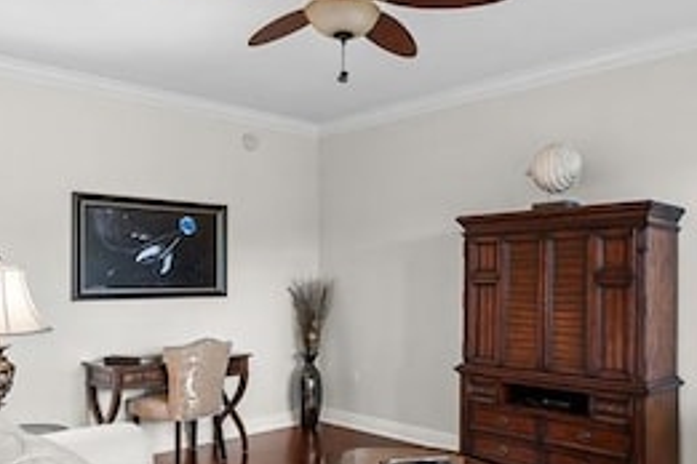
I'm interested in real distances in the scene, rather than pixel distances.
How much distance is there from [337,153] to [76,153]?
6.50ft

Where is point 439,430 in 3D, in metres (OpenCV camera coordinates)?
(0.69, 1.45, 4.83)

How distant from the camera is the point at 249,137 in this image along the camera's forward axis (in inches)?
221

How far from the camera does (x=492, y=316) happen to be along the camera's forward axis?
3.96m

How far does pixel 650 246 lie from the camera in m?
3.33

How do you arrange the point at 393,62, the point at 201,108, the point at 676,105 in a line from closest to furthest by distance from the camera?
1. the point at 676,105
2. the point at 393,62
3. the point at 201,108

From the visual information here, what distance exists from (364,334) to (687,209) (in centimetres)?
274

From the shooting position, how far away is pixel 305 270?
19.3 feet

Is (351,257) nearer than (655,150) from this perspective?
No

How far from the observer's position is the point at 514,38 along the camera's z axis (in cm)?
378

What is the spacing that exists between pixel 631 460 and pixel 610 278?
0.93 meters

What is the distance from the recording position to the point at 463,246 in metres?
4.46

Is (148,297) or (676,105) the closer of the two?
(676,105)

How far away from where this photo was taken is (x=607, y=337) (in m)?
3.39

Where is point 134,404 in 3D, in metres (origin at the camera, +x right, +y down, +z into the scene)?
(-1.29, 1.10, 4.46)

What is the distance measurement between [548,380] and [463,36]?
6.41 ft

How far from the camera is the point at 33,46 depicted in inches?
168

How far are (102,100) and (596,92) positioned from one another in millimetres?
3235

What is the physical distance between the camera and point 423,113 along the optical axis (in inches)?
202

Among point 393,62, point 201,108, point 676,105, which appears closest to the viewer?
point 676,105

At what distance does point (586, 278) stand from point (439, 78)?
1.78 m

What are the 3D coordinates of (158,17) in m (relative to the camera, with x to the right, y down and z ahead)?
(-0.91, -1.07, 3.71)
